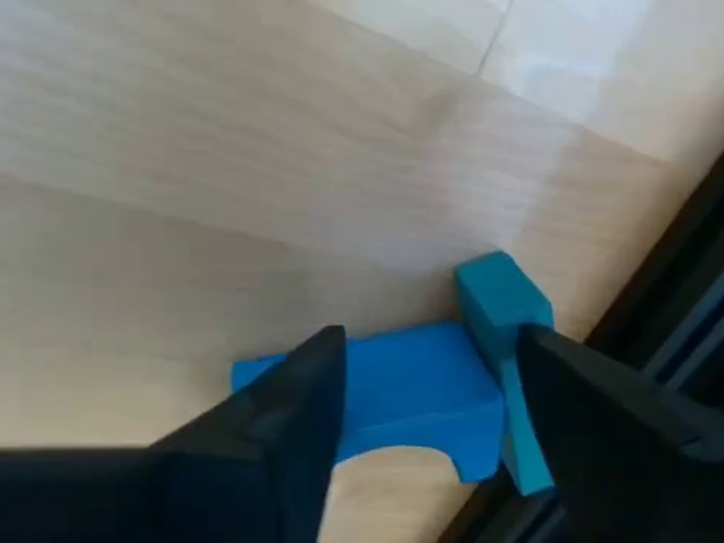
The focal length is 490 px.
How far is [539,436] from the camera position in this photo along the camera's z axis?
0.094 metres

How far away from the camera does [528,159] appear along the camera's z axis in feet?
0.365

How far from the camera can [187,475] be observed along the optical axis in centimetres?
4.1

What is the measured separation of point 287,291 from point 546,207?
67 millimetres

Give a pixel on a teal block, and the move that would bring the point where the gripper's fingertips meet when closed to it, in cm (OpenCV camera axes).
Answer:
(498, 302), offset (1.7, -1.1, 0.1)

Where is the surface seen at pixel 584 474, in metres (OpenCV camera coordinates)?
(0.036, 0.032, 0.077)

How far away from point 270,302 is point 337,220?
0.026 meters

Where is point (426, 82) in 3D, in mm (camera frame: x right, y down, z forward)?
(13, -38, 97)

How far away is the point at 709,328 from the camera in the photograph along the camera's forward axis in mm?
132

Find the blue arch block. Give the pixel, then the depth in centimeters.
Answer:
(404,395), 11.1 centimeters

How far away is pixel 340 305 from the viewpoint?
0.123m

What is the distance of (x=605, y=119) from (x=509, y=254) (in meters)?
0.039

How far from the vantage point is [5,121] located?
0.287ft

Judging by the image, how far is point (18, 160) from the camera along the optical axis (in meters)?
0.091

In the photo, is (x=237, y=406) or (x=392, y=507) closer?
(x=237, y=406)

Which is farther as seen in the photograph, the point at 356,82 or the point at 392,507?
the point at 392,507

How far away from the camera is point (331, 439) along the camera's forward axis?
3.62 inches

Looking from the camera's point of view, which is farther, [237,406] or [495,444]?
[495,444]

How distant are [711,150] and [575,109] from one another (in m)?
0.043
